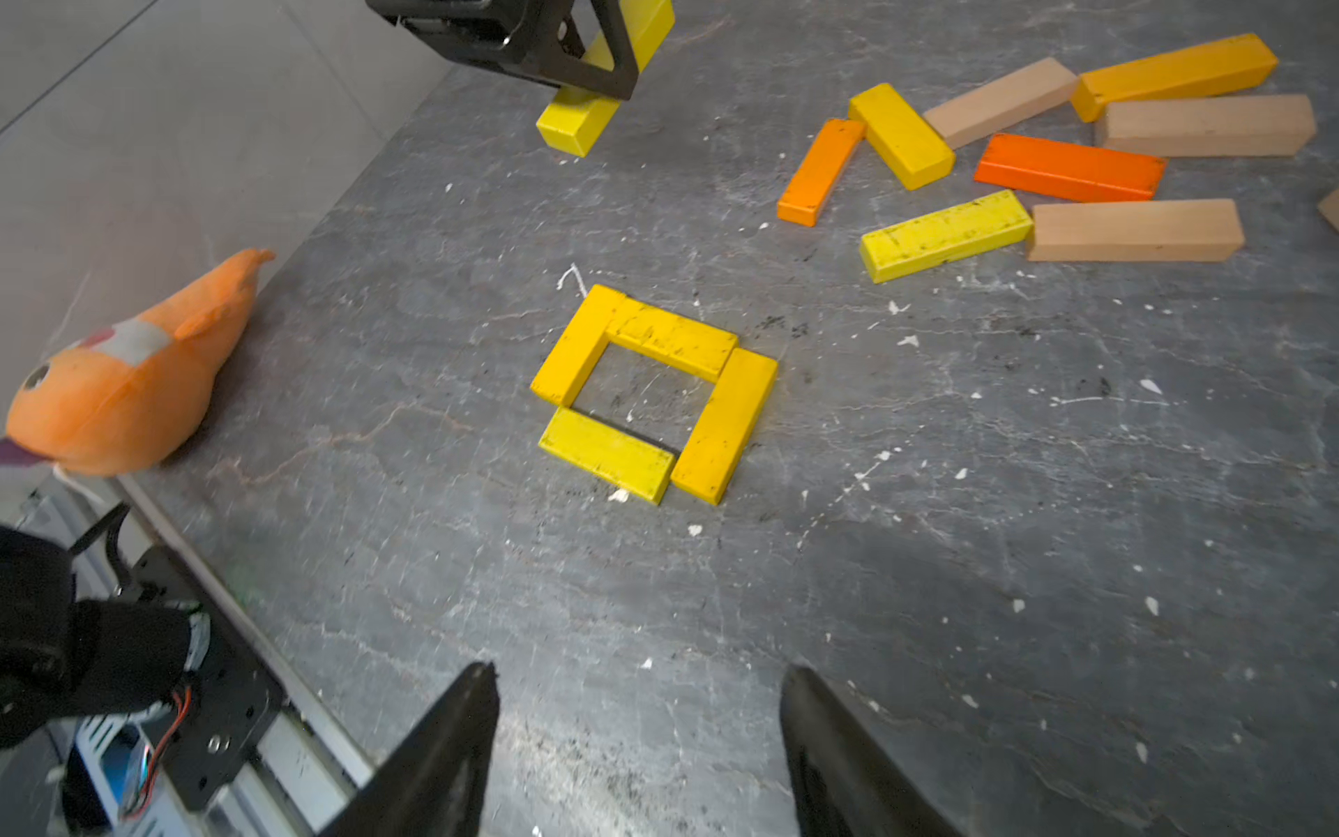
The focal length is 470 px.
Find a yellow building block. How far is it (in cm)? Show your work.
Location: (983, 224)
Edge pixels: (938, 211), (953, 260)
Apparent size = sqrt((953 - 938)^2 + (260 - 211)^2) = 51 px
Actual size ≈ 3.1 cm
Distance from the camera = focal length * actual size / apparent size = 470 * 3.1 / 51 = 28.6 cm
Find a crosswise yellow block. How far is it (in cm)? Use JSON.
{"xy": [625, 460], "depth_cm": 28.7}
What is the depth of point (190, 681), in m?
0.31
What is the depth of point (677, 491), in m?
0.28
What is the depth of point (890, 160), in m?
0.34
